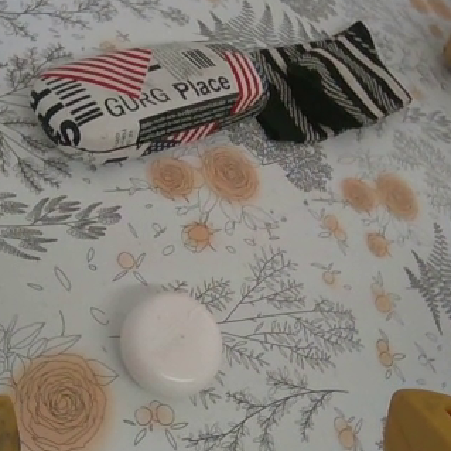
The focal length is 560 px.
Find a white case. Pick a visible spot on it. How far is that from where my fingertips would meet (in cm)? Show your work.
Where the fingertips would meet: at (201, 421), depth ≈ 9.3 cm
White case: at (170, 342), depth ≈ 25.2 cm
Forward = object depth - fingertip depth = 25.2 - 9.3 = 15.9 cm
Right of the fingertips ≈ -1.1 cm
Down from the fingertips ≈ 2.3 cm
Total distance = sqrt(forward^2 + right^2 + down^2) = sqrt(15.9^2 + (-1.1)^2 + 2.3^2) = 16.1 cm
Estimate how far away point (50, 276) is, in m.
0.263
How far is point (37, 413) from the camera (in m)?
0.231
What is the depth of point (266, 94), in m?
0.364
